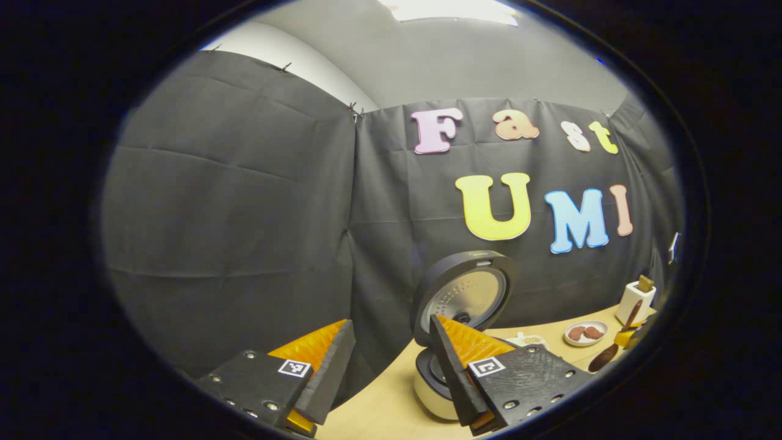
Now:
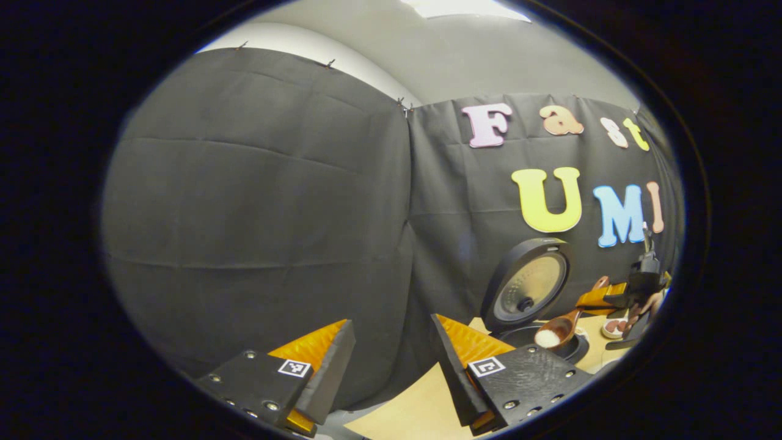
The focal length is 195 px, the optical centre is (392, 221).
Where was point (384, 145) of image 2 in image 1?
[326, 151]
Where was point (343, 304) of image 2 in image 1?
[279, 314]
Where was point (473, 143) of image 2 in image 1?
[418, 149]
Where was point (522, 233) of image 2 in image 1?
[466, 241]
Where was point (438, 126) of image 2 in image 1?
[385, 132]
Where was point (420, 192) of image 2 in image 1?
[361, 200]
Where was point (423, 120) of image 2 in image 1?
[371, 125]
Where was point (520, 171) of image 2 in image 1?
[465, 177]
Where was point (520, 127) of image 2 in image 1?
[469, 132]
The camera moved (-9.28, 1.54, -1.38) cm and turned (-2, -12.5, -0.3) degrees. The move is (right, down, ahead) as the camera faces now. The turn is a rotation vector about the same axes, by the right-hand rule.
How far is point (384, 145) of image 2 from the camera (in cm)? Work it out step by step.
In image 1: (326, 151)
Lens distortion: too large to triangulate
Estimated depth: about 96.4 cm
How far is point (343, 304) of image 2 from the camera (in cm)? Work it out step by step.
In image 1: (279, 314)
Lens distortion: too large to triangulate
Estimated depth: about 66.3 cm
